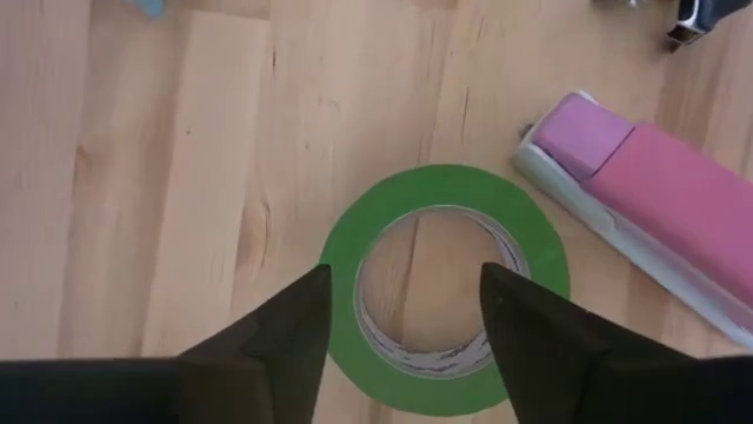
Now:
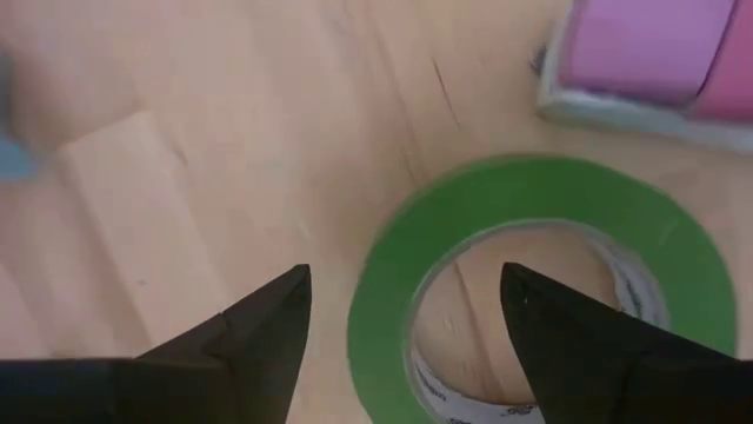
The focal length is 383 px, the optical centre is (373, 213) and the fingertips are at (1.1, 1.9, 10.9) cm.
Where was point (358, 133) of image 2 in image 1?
[399, 116]
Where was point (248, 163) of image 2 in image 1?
[318, 93]
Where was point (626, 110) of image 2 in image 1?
[556, 172]
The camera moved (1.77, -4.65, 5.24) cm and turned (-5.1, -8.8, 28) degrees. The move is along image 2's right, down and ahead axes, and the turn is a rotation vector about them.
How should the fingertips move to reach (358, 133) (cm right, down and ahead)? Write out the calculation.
Same point in image 1: (399, 116)
Lens distortion: small
With the camera's turn undone = (399, 116) rotated by (5.1, 8.8, -28) degrees = (399, 63)
Disparity in y = 63 - 133 = -70 px
Pixels from centre = 63 - 213 = -150 px
Depth = (focal length * move down - pixels from centre * move ahead) / disparity = (383 * (-4.65) - (-150) * 5.24) / (-70) = (-1780.95 - (-786)) / (-70) = -994.95 / (-70) = 14.2 cm
Right of the camera = (x - centre x) * depth / focal length = (358 - 373) * 14.2 / 383 = -0.6 cm
Down from the camera = (y - centre y) * depth / focal length = (133 - 213) * 14.2 / 383 = -3.0 cm
From the fingertips = (right, down, depth) - fingertips = (-0.6, -3.0, 14.2) - (1.1, 1.9, 10.9) = (-1.7, -4.9, 3.3) cm
Between the fingers? no
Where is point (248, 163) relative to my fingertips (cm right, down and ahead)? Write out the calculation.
Same point in image 1: (318, 93)
Lens distortion: small
With the camera's turn undone = (318, 93) rotated by (5.1, 8.8, -28) degrees = (316, 85)
Disparity in y = 85 - 163 = -78 px
Pixels from centre = 85 - 213 = -128 px
Depth = (focal length * move down - pixels from centre * move ahead) / disparity = (383 * (-4.65) - (-128) * 5.24) / (-78) = (-1780.95 - (-670.72)) / (-78) = -1110.23 / (-78) = 14.2 cm
Right of the camera = (x - centre x) * depth / focal length = (248 - 373) * 14.2 / 383 = -4.6 cm
Down from the camera = (y - centre y) * depth / focal length = (163 - 213) * 14.2 / 383 = -1.9 cm
From the fingertips = (right, down, depth) - fingertips = (-4.6, -1.9, 14.2) - (1.1, 1.9, 10.9) = (-5.7, -3.8, 3.3) cm
Between the fingers? no
